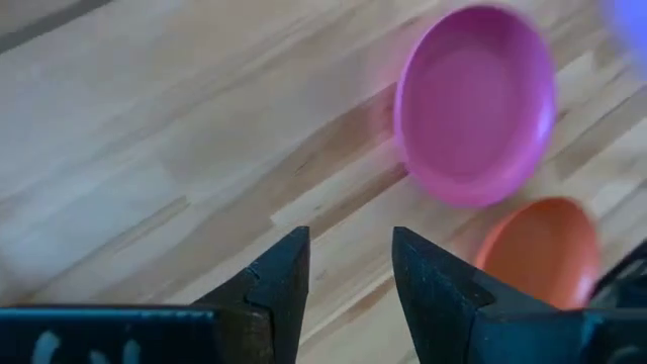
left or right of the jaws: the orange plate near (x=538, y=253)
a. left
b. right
b.
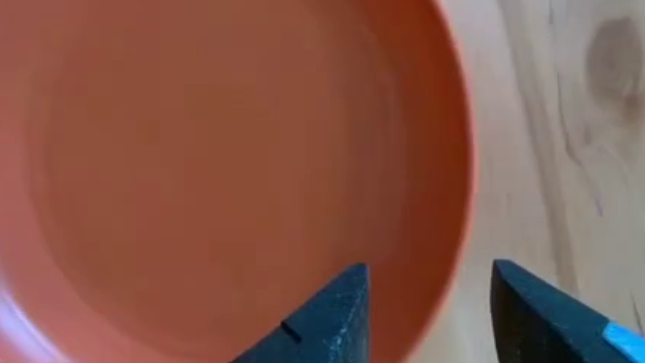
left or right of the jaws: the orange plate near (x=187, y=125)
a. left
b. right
a.
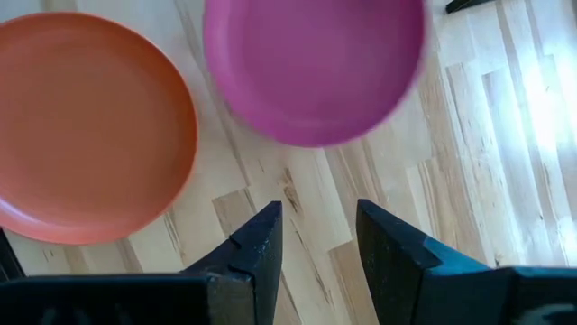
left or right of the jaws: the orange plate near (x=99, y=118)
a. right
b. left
b.
